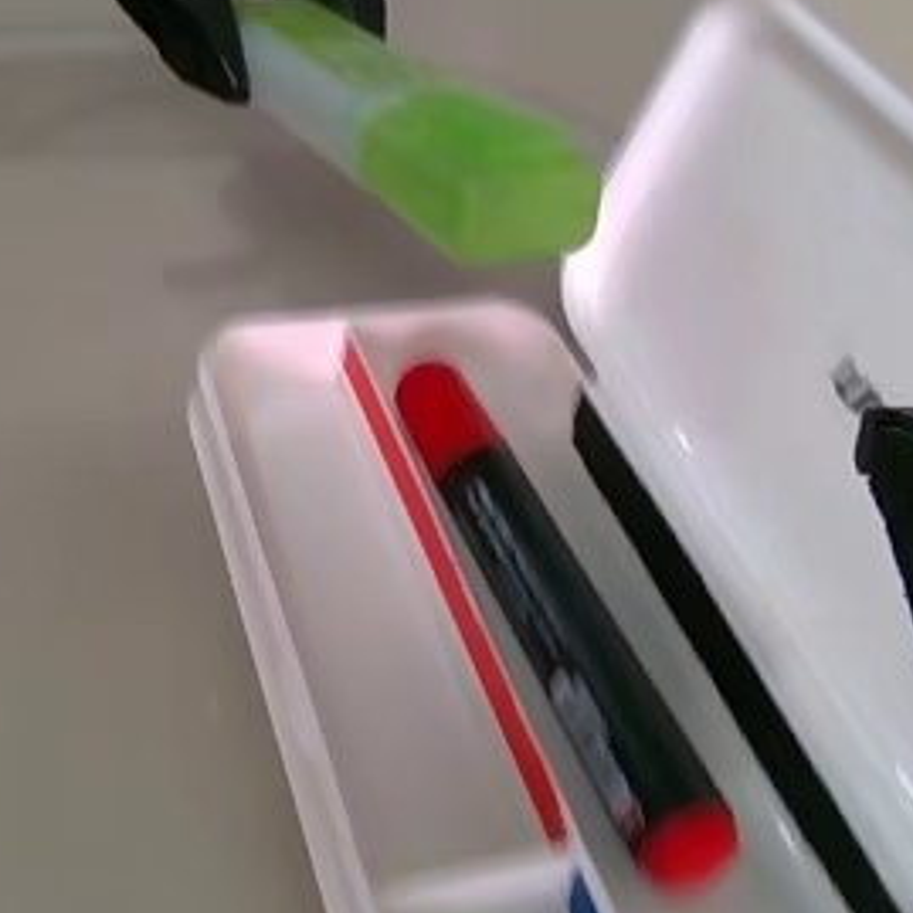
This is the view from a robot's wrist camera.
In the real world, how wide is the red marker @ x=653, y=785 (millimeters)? Roughly 16 millimeters
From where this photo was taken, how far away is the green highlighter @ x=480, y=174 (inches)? Roughly 8.9 inches
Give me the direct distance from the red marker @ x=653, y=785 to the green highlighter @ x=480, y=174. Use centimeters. Roughly 10.6 centimeters
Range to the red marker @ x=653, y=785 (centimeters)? Roughly 22.1 centimeters
